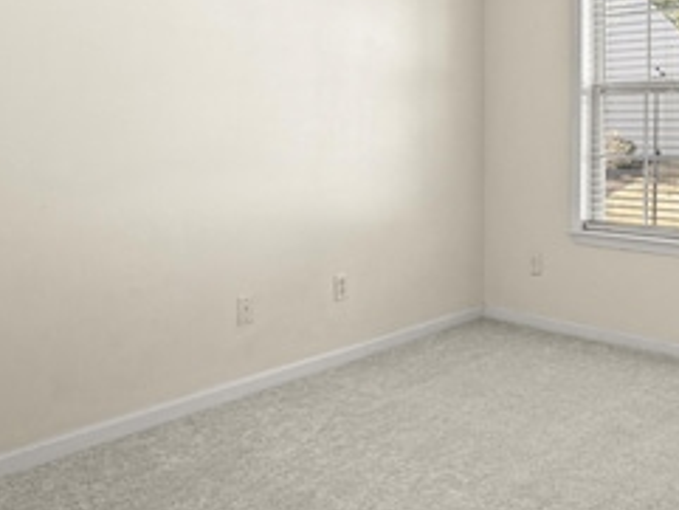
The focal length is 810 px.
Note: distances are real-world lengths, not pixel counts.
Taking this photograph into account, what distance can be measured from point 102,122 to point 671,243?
268cm

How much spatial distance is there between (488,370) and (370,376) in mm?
564

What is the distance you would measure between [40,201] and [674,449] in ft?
8.13

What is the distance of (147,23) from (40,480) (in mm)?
1697

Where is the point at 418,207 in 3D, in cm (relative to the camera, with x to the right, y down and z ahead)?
(45, -27, 451)

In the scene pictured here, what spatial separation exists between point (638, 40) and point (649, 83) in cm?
24

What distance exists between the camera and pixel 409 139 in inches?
174

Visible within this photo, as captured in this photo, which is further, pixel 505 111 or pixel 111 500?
pixel 505 111

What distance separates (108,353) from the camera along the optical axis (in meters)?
3.46

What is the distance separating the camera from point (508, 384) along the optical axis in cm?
375

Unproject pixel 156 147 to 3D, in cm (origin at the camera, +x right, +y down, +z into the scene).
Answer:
(-71, -45, 348)

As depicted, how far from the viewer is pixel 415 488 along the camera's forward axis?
2.81 metres

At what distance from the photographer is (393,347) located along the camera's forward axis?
442 cm

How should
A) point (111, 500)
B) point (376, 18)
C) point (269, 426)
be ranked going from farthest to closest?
point (376, 18) > point (269, 426) > point (111, 500)

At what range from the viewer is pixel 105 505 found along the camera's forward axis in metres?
2.91

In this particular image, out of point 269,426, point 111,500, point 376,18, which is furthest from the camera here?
point 376,18

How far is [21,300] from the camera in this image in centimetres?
321

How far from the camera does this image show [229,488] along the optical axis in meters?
2.94

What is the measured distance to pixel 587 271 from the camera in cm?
434

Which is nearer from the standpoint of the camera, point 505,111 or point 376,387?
point 376,387

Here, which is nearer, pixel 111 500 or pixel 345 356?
pixel 111 500

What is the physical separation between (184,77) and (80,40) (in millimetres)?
440

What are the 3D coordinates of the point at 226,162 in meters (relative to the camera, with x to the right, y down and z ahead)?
(-0.46, -0.42, 3.70)
